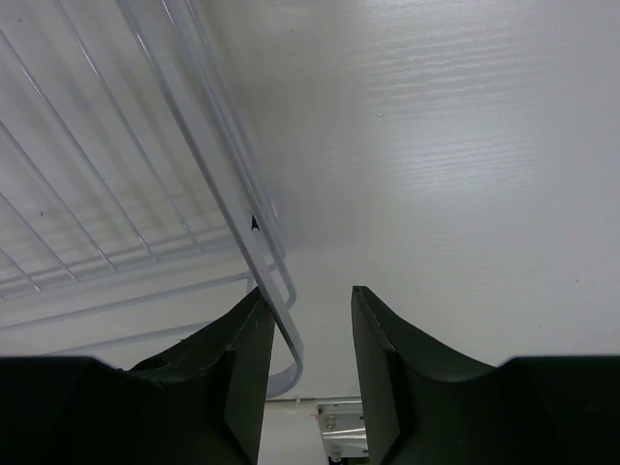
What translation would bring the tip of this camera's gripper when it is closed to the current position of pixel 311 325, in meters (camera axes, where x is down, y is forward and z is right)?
(0.047, 0.144, -0.002)

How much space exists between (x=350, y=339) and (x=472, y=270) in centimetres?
10.7

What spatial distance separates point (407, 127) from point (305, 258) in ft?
0.347

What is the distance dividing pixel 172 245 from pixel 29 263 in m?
0.108

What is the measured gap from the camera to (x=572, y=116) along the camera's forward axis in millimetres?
197

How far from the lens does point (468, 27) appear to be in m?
0.175

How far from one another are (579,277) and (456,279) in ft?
0.273

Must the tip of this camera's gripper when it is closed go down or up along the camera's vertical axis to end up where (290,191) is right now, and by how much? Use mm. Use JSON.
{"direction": "up", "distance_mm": 49}

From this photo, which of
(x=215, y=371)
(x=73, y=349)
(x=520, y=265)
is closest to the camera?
(x=215, y=371)

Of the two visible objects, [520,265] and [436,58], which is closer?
[436,58]

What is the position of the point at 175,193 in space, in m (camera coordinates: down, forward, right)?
(-0.027, 0.230, -0.085)

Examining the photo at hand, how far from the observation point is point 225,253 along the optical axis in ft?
0.836

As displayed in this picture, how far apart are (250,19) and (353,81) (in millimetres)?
56

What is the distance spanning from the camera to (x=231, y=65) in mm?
188

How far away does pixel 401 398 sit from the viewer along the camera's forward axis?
6.5 centimetres

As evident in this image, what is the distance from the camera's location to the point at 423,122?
201 mm

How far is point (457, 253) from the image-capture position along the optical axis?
24.9cm

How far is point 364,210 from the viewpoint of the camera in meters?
0.233

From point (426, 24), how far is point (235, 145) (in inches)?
4.45

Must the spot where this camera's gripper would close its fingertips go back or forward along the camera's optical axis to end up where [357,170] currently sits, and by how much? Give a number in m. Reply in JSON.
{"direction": "forward", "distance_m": 0.069}

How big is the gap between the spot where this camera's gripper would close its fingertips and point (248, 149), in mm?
101

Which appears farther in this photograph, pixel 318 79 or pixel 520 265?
pixel 520 265

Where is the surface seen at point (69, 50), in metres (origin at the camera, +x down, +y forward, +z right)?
(-0.092, 0.186, -0.123)

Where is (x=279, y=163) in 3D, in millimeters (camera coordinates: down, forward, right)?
(-42, 217, -21)

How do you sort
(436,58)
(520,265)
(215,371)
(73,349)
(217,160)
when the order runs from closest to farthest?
(215,371)
(436,58)
(217,160)
(520,265)
(73,349)

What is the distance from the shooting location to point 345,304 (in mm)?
279
